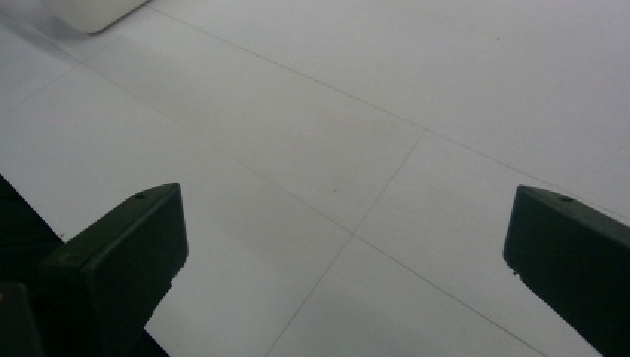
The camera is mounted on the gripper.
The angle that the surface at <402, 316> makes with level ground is 0°.
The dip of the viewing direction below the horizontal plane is 59°.
